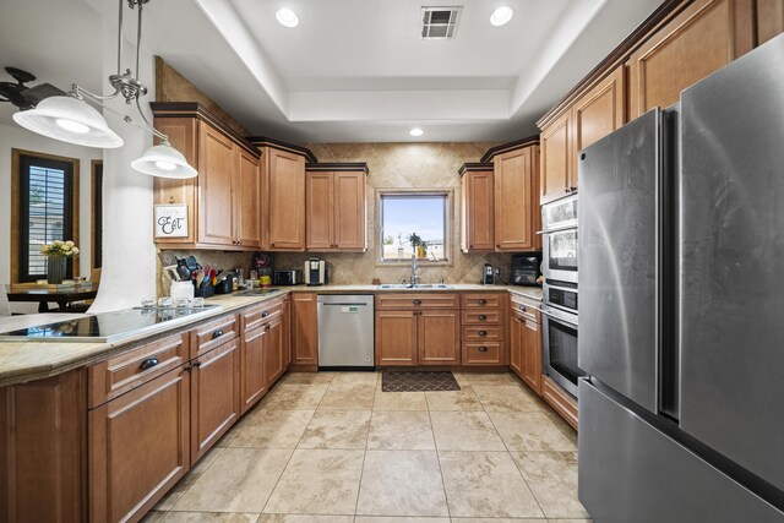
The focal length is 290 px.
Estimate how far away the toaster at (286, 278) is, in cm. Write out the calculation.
Edges: (272, 278), (302, 277)
Actual size ≈ 37.2 cm
Apparent size = √((302 - 272)² + (278 - 277)²) = 30 px
Distance = focal length · actual size / apparent size = 290 · 37.2 / 30 = 359.6 cm
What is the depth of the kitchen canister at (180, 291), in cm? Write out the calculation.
Edges: (169, 291), (194, 291)
Actual size ≈ 17.5 cm
Apparent size = 194 - 169 = 25 px
Distance = focal length · actual size / apparent size = 290 · 17.5 / 25 = 203.0 cm
